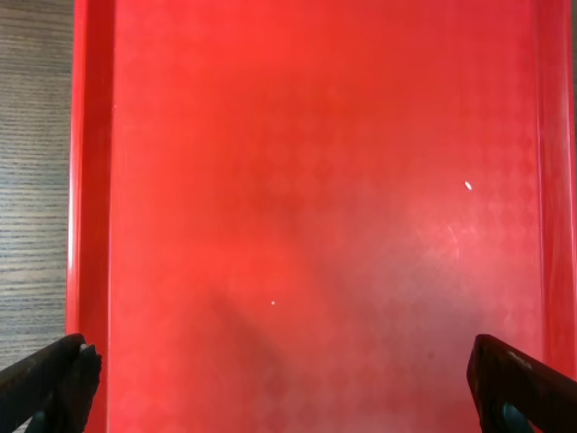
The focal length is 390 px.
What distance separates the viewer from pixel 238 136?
0.202 metres

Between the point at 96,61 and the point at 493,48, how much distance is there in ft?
0.791

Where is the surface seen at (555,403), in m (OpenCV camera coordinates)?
(0.045, 0.032, 0.066)

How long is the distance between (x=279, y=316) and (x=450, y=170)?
138 millimetres

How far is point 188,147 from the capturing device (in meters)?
0.193

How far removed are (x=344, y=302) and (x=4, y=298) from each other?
0.534 ft

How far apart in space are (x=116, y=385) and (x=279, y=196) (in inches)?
4.71

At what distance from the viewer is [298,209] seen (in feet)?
0.688

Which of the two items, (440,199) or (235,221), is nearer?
(235,221)

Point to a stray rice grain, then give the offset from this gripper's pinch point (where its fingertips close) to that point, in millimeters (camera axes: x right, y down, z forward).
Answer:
(469, 185), offset (116, -53, 151)

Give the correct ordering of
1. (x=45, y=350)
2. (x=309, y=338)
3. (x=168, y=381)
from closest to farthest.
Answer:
(x=45, y=350), (x=168, y=381), (x=309, y=338)

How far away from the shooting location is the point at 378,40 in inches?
9.07

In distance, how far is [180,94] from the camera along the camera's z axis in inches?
7.62

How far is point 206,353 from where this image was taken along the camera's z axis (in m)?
0.191

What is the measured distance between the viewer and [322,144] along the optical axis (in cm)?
21.6

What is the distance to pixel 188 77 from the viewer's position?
195mm

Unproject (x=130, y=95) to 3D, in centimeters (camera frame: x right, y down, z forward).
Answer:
(-7.6, -5.8, 18.6)

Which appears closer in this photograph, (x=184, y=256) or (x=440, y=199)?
(x=184, y=256)

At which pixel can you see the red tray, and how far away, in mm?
[200,144], 195 mm
